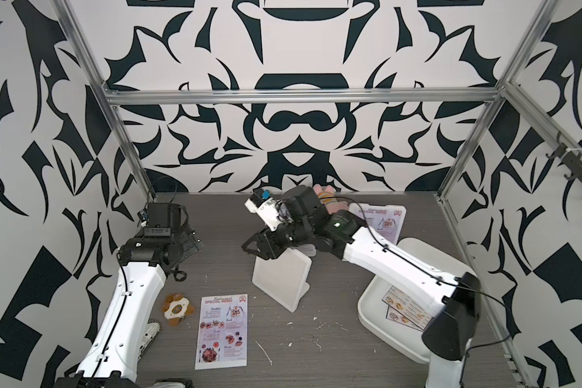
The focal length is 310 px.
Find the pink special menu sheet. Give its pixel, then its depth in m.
(221, 342), 0.868 m
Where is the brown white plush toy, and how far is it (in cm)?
(176, 306), 89.8 cm
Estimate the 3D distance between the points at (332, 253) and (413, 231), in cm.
66.0
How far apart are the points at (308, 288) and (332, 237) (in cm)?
44.4
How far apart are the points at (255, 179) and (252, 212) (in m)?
0.57
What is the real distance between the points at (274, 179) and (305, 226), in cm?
66.0
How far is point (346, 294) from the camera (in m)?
0.96
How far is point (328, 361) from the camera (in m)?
0.84
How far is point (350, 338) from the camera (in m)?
0.88
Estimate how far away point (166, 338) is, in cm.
88.0
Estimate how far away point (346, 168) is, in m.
1.19
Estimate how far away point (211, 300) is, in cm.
94.3
